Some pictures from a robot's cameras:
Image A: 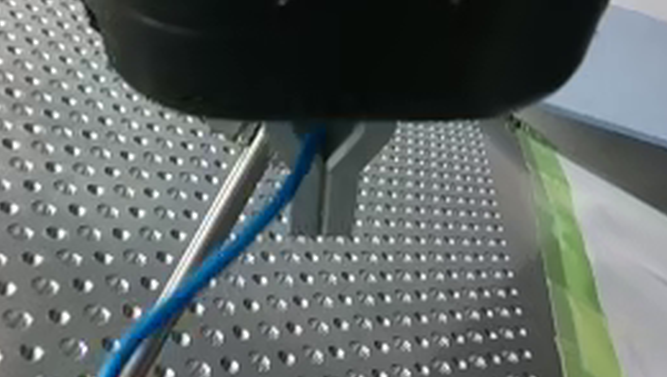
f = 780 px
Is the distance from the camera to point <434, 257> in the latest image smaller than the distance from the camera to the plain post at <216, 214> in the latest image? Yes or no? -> No
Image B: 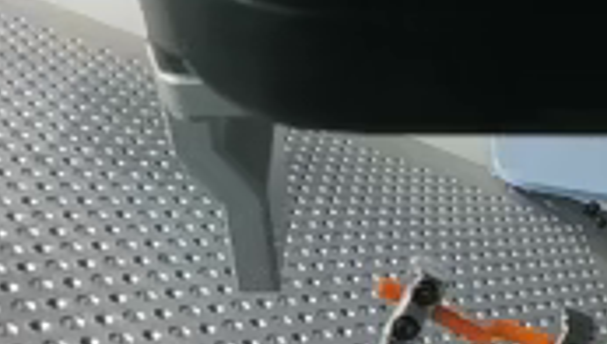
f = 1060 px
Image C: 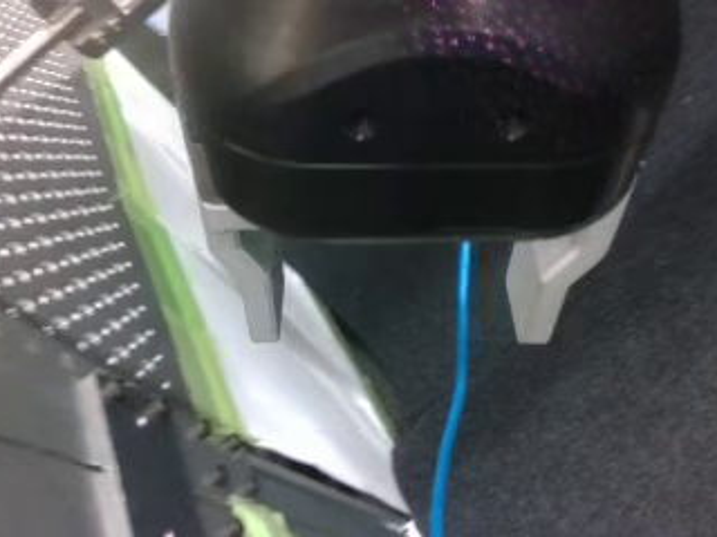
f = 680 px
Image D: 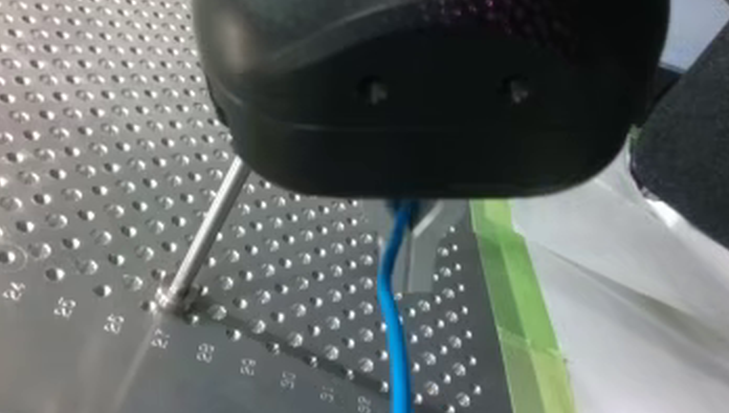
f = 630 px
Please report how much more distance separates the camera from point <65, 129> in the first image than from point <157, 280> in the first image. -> 5.5 centimeters
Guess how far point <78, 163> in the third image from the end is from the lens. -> 58.0 centimeters
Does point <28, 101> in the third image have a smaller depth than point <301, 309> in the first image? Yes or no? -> No
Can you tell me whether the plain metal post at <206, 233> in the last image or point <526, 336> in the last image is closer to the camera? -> The plain metal post at <206, 233> in the last image
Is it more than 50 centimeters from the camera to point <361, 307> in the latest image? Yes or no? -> No
